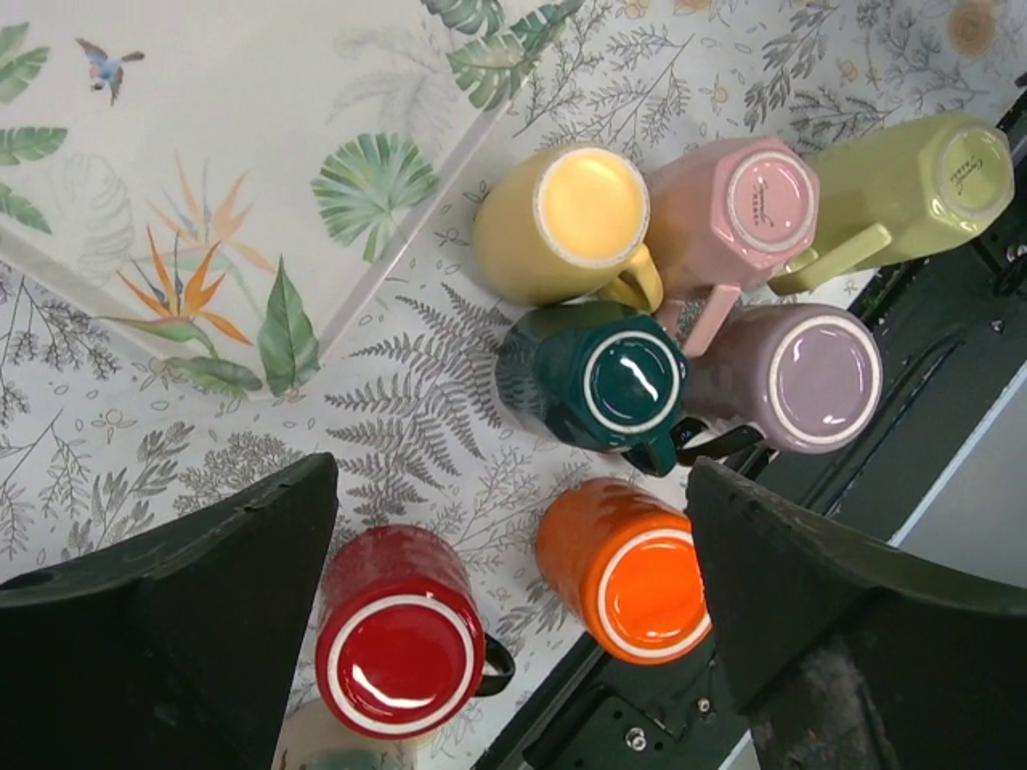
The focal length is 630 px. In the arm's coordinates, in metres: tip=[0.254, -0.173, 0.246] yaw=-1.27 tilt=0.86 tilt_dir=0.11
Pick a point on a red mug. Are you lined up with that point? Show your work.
Red mug: pixel (405, 645)
Spot straight below the gripper: (426, 410)
Gap right in the image ≈ -0.017 m
Gap up in the image ≈ -0.108 m
Image right, in the arm's axes = (cos(yaw), sin(yaw)) = (cos(-1.27), sin(-1.27)) = (0.296, -0.955)
Image up, in the arm's axes = (-sin(yaw), cos(yaw)) = (0.955, 0.296)
Move = gap right * image right + gap up * image up = -0.017 * (0.296, -0.955) + (-0.108) * (0.955, 0.296) = (-0.108, -0.016) m
Target = tip + move = (0.254, -0.173) + (-0.108, -0.016) = (0.146, -0.189) m
Distance to move = sqrt((-0.108)^2 + (-0.016)^2) = 0.109 m
Lined up (within 0.02 m)? 0.109 >= 0.02, so no
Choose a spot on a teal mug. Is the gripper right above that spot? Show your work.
Teal mug: pixel (589, 372)
Spot straight below the gripper: (426, 410)
Gap right in the image ≈ 0.063 m
Gap up in the image ≈ 0.023 m
Image right, in the arm's axes = (cos(yaw), sin(yaw)) = (cos(-1.27), sin(-1.27)) = (0.296, -0.955)
Image up, in the arm's axes = (-sin(yaw), cos(yaw)) = (0.955, 0.296)
Move = gap right * image right + gap up * image up = 0.063 * (0.296, -0.955) + 0.023 * (0.955, 0.296) = (0.041, -0.053) m
Target = tip + move = (0.254, -0.173) + (0.041, -0.053) = (0.295, -0.226) m
Distance to move = sqrt(0.041^2 + (-0.053)^2) = 0.067 m
Lined up (within 0.02 m)? 0.067 >= 0.02, so no
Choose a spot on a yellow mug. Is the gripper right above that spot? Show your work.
Yellow mug: pixel (557, 233)
Spot straight below the gripper: (426, 410)
Gap right in the image ≈ 0.049 m
Gap up in the image ≈ 0.086 m
Image right, in the arm's axes = (cos(yaw), sin(yaw)) = (cos(-1.27), sin(-1.27)) = (0.296, -0.955)
Image up, in the arm's axes = (-sin(yaw), cos(yaw)) = (0.955, 0.296)
Move = gap right * image right + gap up * image up = 0.049 * (0.296, -0.955) + 0.086 * (0.955, 0.296) = (0.097, -0.021) m
Target = tip + move = (0.254, -0.173) + (0.097, -0.021) = (0.351, -0.194) m
Distance to move = sqrt(0.097^2 + (-0.021)^2) = 0.099 m
Lined up (within 0.02 m)? 0.099 >= 0.02, so no
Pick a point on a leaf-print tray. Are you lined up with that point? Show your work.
Leaf-print tray: pixel (222, 169)
Spot straight below the gripper: (426, 410)
Gap right in the image ≈ -0.113 m
Gap up in the image ≈ 0.132 m
Image right, in the arm's axes = (cos(yaw), sin(yaw)) = (cos(-1.27), sin(-1.27)) = (0.296, -0.955)
Image up, in the arm's axes = (-sin(yaw), cos(yaw)) = (0.955, 0.296)
Move = gap right * image right + gap up * image up = -0.113 * (0.296, -0.955) + 0.132 * (0.955, 0.296) = (0.093, 0.147) m
Target = tip + move = (0.254, -0.173) + (0.093, 0.147) = (0.347, -0.026) m
Distance to move = sqrt(0.093^2 + 0.147^2) = 0.174 m
Lined up (within 0.02 m)? 0.174 >= 0.02, so no
